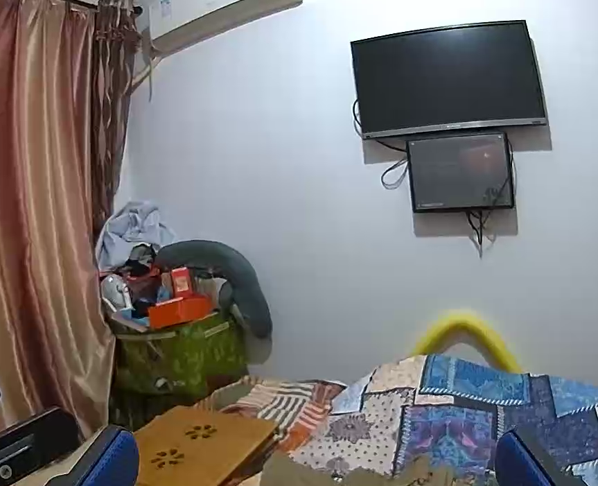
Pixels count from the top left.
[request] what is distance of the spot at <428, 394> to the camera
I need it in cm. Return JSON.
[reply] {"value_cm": 84.0}
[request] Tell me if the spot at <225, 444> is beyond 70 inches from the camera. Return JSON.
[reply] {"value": false}
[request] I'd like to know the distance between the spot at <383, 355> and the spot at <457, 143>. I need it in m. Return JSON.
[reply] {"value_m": 0.918}
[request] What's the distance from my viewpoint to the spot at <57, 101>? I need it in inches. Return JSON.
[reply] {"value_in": 70.8}
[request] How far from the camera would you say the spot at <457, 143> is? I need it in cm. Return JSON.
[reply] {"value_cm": 149.5}
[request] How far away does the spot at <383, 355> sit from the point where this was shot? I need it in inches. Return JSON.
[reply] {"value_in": 68.5}
